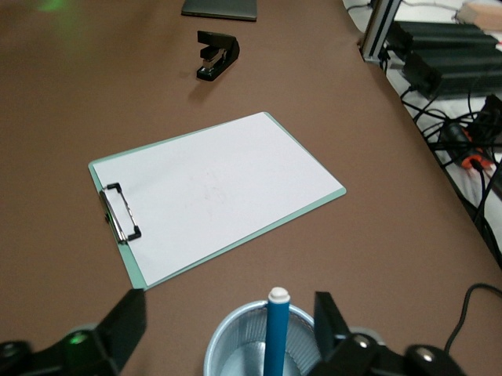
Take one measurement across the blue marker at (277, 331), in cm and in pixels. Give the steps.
Real size ~ 1.3 cm
Endpoints: (266, 331), (287, 332)
Size in the image = sqrt((287 - 266)**2 + (332 - 331)**2) = 21 px
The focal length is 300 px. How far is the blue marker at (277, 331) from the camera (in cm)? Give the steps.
Distance from the camera = focal length * real size / size in the image = 300 * 1.3 / 21 = 18.6 cm
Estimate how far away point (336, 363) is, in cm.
9.1
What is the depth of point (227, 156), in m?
0.469
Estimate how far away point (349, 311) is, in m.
0.325
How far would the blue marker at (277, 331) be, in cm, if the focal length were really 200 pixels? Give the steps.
Distance from the camera = focal length * real size / size in the image = 200 * 1.3 / 21 = 12.4 cm
